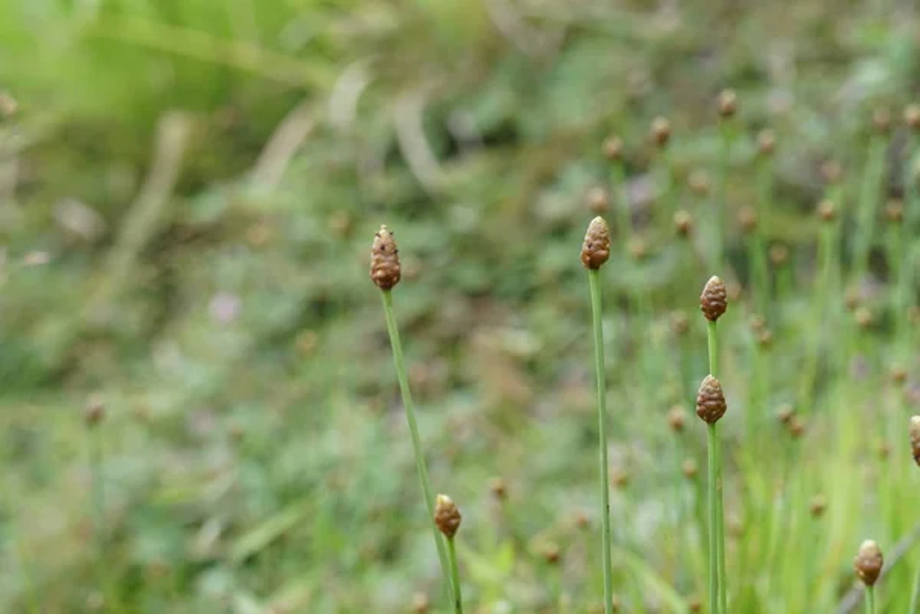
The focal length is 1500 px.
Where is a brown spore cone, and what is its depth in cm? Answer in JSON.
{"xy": [385, 260], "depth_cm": 35.8}
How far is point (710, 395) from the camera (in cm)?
34.8
